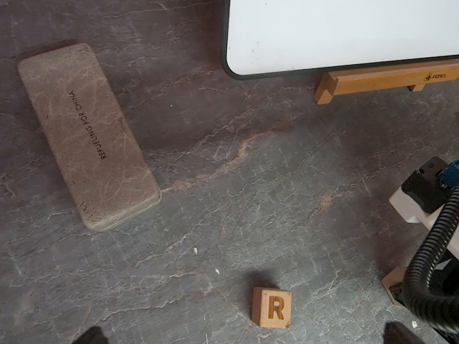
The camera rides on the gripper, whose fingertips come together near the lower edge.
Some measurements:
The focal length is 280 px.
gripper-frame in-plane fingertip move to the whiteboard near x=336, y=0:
right: 8.2 cm / up: 10.9 cm
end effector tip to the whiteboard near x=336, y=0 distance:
27.0 cm
